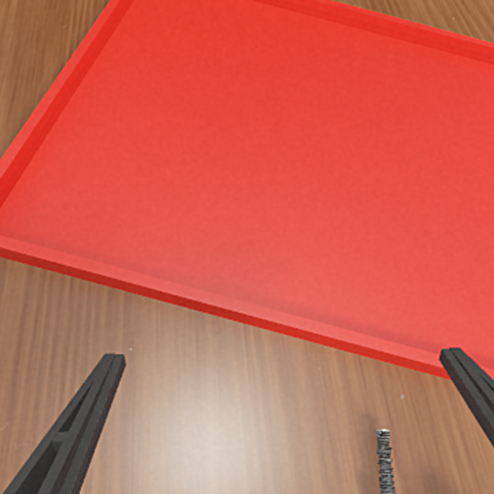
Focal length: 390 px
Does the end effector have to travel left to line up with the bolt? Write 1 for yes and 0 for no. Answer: 0
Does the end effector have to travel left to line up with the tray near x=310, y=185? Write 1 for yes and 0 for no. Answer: 0
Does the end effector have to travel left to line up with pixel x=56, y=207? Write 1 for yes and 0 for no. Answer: 1
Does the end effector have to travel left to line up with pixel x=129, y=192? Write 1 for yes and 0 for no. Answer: 1
